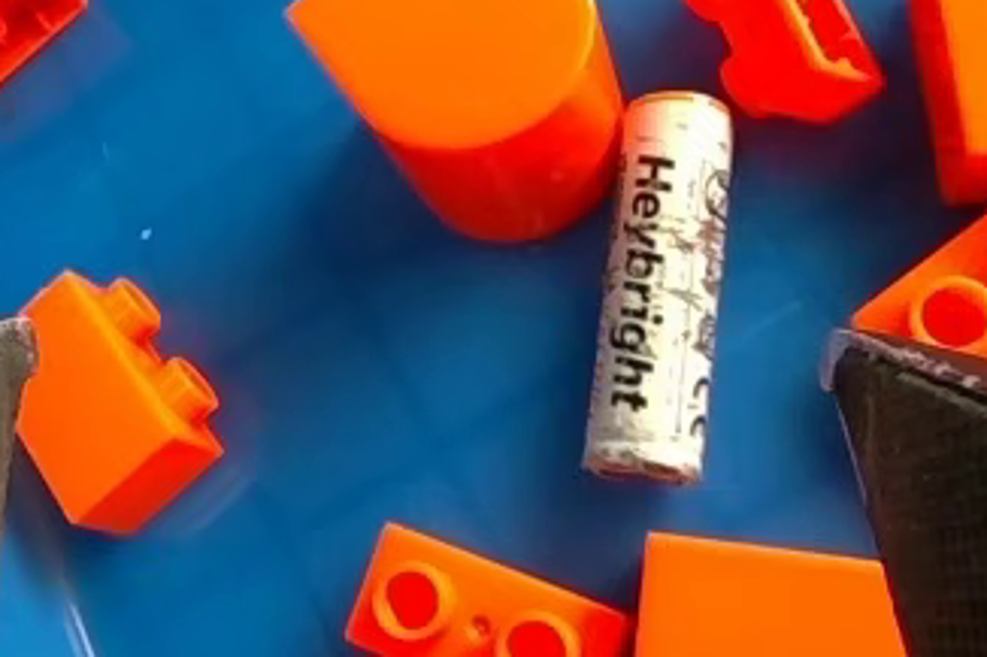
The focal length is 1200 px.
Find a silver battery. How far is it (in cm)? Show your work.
Location: (673, 195)
Opposite edges: (641, 476), (688, 94)
Size in pixels = sqrt((688 - 641)^2 + (476 - 94)^2) = 385 px
Actual size ≈ 4.6 cm
Distance from the camera = focal length * actual size / size in pixels = 1200 * 4.6 / 385 = 14.3 cm
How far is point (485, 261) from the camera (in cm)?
16.4
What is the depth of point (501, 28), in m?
0.139
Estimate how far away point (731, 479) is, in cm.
14.3
